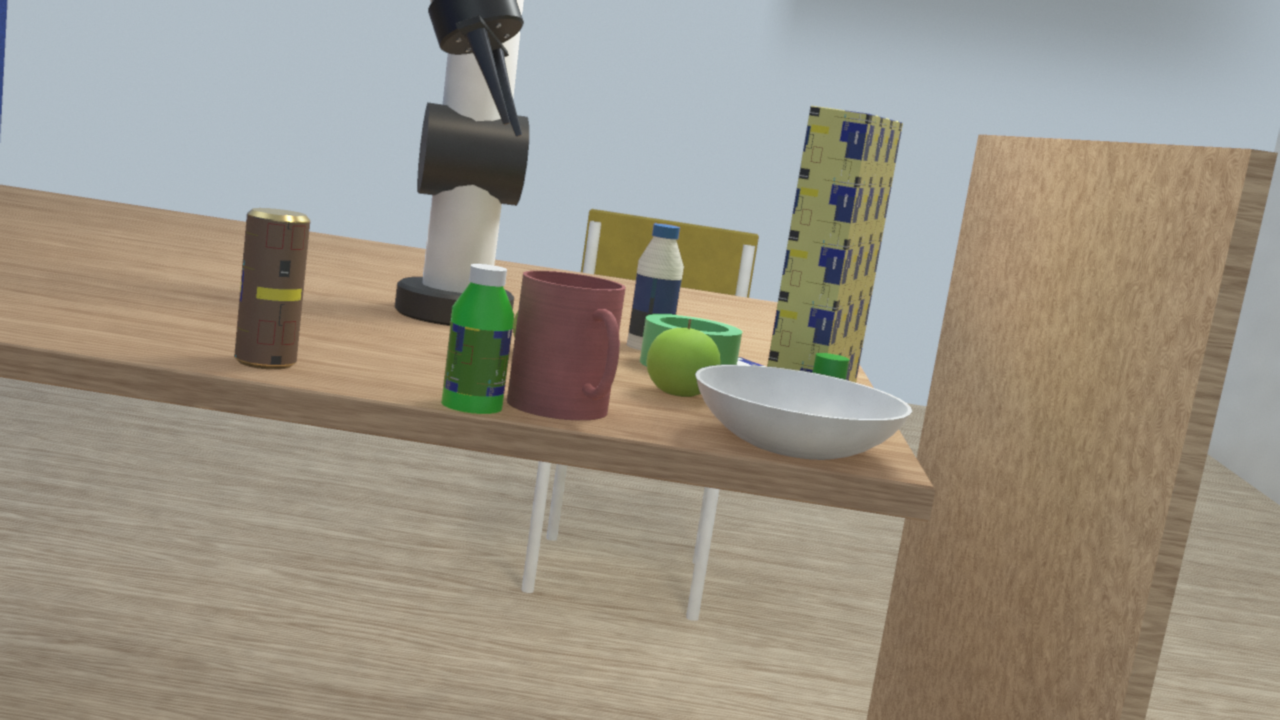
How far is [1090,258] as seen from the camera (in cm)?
135.0

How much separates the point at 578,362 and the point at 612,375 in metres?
0.039

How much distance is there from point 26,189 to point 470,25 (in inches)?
49.94

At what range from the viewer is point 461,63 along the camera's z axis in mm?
1440

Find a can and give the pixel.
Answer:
[271,288]

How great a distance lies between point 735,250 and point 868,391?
202.3 cm

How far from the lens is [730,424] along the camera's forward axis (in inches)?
42.71

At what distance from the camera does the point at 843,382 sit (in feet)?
3.939

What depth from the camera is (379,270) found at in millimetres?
1780

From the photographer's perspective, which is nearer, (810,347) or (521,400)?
(521,400)

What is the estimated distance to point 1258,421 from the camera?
5.231 metres

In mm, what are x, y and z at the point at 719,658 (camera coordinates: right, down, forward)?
(168, 631, 2761)

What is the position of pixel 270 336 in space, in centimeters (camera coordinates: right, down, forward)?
(-31.6, -2.0, 111.8)

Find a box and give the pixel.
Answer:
(834, 238)

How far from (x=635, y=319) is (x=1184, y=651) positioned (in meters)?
2.326

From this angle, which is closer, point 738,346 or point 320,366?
point 320,366

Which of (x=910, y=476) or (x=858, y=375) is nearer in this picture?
(x=910, y=476)

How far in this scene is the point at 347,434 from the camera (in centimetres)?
402.7

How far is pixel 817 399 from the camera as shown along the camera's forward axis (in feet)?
3.945
